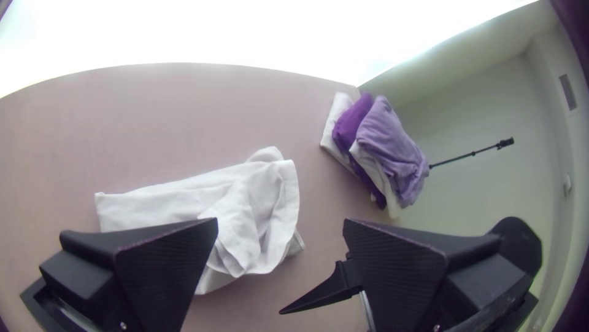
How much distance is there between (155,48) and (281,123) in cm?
34.0

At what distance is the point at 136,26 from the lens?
297mm

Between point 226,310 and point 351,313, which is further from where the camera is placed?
point 351,313

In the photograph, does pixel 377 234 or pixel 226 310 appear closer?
pixel 377 234

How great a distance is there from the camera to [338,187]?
49.8 centimetres

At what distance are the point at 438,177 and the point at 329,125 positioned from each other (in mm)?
1493

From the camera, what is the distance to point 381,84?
1064 millimetres

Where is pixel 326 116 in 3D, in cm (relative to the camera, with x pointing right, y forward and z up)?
(12.5, 54.3, 14.3)

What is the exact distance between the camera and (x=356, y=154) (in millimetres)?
455

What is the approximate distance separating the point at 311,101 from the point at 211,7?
0.34 m

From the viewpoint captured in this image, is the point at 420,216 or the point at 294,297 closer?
the point at 294,297

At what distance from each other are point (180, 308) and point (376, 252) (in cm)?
8.3

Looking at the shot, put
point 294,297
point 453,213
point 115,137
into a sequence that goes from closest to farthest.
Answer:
point 115,137 → point 294,297 → point 453,213

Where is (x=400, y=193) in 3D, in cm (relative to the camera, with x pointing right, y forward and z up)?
(31.9, 49.3, -6.1)

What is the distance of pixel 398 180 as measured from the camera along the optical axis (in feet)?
1.54

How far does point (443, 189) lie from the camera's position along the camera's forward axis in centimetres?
135.9

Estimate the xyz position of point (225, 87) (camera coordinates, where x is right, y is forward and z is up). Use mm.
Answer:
(-106, 383, 161)

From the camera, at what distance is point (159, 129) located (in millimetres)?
291

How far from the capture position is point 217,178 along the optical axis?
30.0 cm

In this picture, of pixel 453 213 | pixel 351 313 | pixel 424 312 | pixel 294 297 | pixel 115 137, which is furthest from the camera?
pixel 453 213

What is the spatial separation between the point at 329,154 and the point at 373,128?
0.13m

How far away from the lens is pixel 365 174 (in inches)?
20.03

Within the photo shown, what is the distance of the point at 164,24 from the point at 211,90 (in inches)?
8.47
